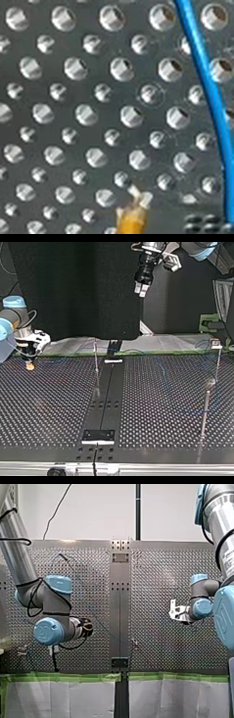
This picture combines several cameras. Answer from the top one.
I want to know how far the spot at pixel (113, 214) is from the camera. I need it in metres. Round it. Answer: The spot at pixel (113, 214) sits 0.28m from the camera.
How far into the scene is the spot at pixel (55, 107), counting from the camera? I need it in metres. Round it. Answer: Relative to the camera, the spot at pixel (55, 107) sits at a depth of 0.27m.
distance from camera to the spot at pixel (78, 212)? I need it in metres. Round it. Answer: The distance between the lens and the spot at pixel (78, 212) is 0.29m.
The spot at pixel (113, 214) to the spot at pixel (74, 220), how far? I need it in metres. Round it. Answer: A straight line from the spot at pixel (113, 214) to the spot at pixel (74, 220) would be 0.02m long.
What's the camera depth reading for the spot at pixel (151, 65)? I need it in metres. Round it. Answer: The z-distance from the camera to the spot at pixel (151, 65) is 0.24m.
